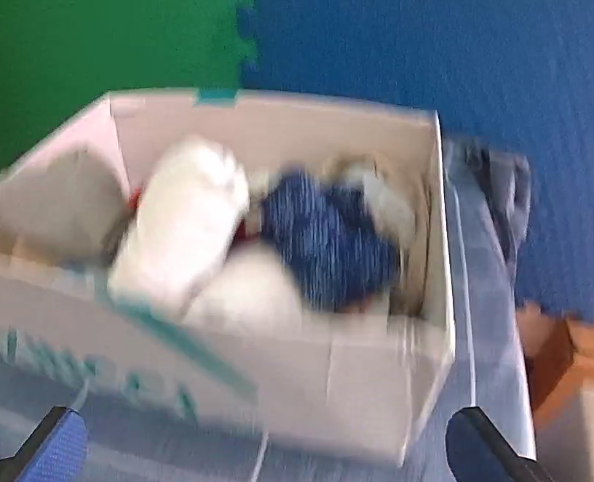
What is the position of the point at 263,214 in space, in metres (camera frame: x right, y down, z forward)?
(-0.018, -0.015, 0.245)

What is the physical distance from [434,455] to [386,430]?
50 mm

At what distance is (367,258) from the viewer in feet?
0.736

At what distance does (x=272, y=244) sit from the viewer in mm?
237

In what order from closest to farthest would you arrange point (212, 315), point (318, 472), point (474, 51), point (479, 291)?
point (212, 315) → point (318, 472) → point (479, 291) → point (474, 51)

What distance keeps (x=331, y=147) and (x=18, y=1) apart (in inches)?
20.28

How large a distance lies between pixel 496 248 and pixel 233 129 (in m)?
0.252

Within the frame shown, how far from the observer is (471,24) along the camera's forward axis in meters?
0.420

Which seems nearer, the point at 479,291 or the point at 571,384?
the point at 479,291

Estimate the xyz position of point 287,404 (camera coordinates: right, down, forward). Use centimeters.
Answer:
(-0.4, 7.9, 20.6)

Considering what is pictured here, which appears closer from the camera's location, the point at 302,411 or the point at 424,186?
the point at 302,411

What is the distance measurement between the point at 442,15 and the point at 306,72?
0.567 ft

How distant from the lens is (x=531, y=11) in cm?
38.6

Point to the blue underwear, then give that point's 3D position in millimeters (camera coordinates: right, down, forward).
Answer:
(327,247), at (16, 3, 225)

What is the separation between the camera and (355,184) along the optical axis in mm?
256

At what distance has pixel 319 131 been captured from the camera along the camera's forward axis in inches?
13.93

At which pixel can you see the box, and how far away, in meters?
(341, 379), 0.185 meters

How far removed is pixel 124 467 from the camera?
0.716 feet

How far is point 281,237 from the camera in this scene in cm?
23.5
